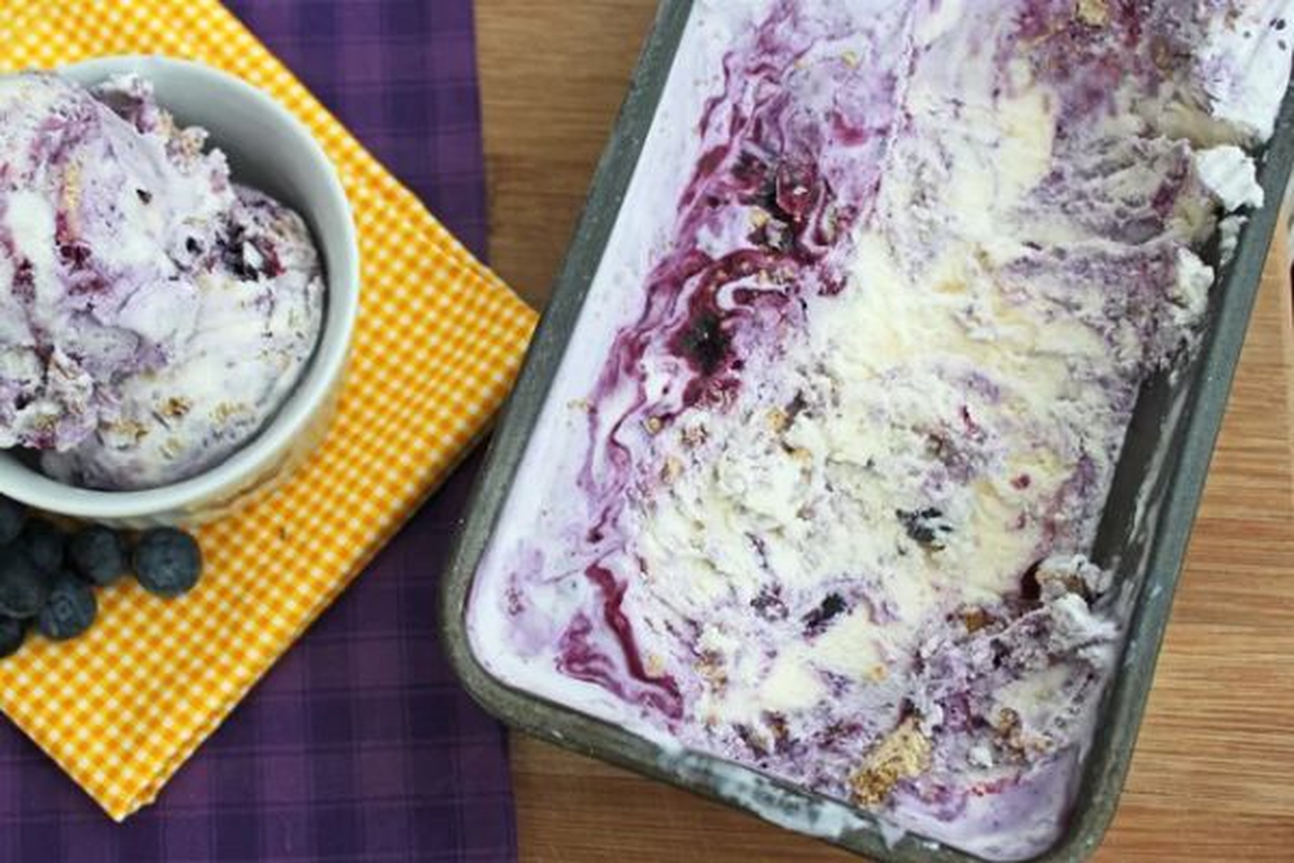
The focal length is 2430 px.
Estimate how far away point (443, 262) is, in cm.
50.0
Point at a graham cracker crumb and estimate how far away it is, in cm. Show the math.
Position in the image: (891, 764)
Edges: (855, 801), (921, 734)
Apparent size = sqrt((921 - 855)^2 + (801 - 734)^2) = 94 px
Physical size ≈ 1.7 cm
Distance = focal length * physical size / apparent size = 2430 * 1.7 / 94 = 43.9 cm
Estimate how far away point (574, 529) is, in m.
0.44
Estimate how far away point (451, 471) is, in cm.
49.3
